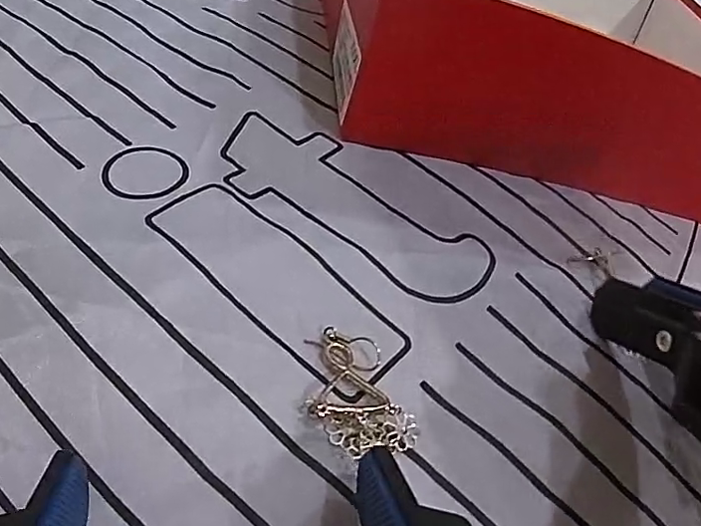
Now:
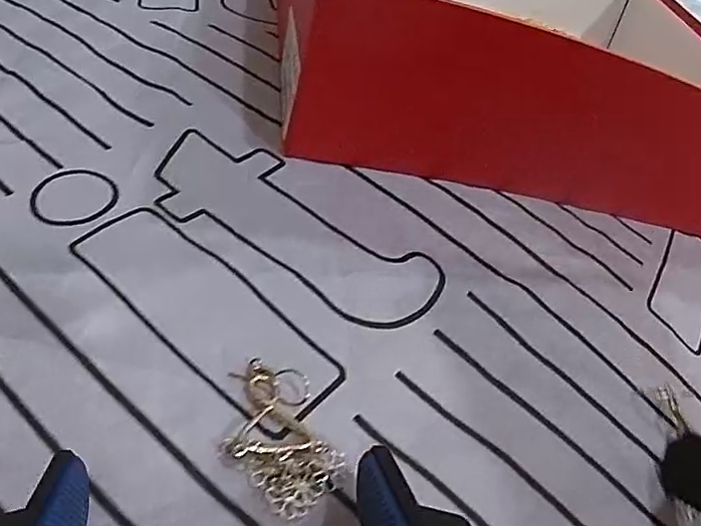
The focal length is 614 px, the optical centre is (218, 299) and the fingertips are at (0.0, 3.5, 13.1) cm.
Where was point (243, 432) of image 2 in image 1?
[321, 395]
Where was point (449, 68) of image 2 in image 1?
[497, 61]
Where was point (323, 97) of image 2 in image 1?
[377, 85]
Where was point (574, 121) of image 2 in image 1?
[608, 114]
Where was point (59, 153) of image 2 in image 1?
[126, 130]
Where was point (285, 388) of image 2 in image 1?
[357, 354]
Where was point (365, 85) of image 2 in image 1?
[421, 75]
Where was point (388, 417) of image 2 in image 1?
[451, 385]
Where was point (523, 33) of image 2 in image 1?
[556, 28]
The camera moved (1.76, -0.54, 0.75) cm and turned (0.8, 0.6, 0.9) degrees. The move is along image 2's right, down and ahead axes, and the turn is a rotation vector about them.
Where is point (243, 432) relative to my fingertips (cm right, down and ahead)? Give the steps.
Same point in image 1: (321, 395)
Lens distortion: small
Corrected for the turn = (321, 395) rotated by (-0.8, -0.6, -0.9) degrees = (316, 402)
Disparity in x = 316 − 243 = 73 px
Pixels from centre = 316 − 218 = 98 px
Depth = (focal length × move right − pixels from centre × move ahead) ÷ disparity = (614 × 1.76 − 98 × 0.75) ÷ 73 = (1080.64 − 73.5) ÷ 73 = 1007.14 ÷ 73 = 13.8 cm
Right of the camera = (x − centre x) × depth ÷ focal length = (243 − 218) × 13.8 ÷ 614 = 0.6 cm
Down from the camera = (y − centre y) × depth ÷ focal length = (432 − 299) × 13.8 ÷ 614 = 3.0 cm
Offset = (right, down, depth) − fingertips = (0.6, 3.0, 13.8) − (0.0, 3.5, 13.1) = (0.6, -0.5, 0.7) cm
Between the fingers? maybe
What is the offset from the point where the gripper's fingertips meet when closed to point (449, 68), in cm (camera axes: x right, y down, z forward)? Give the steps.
Same point in image 1: (497, 61)
Lens distortion: too large to triangulate
Estimated depth ≈ 16.6 cm
Right of the camera ≈ 7.0 cm
Down from the camera ≈ -7.0 cm
Offset = (right, down, depth) − fingertips = (7.0, -7.0, 16.6) − (0.0, 3.5, 13.1) = (7.0, -10.5, 3.5) cm
Between the fingers? no
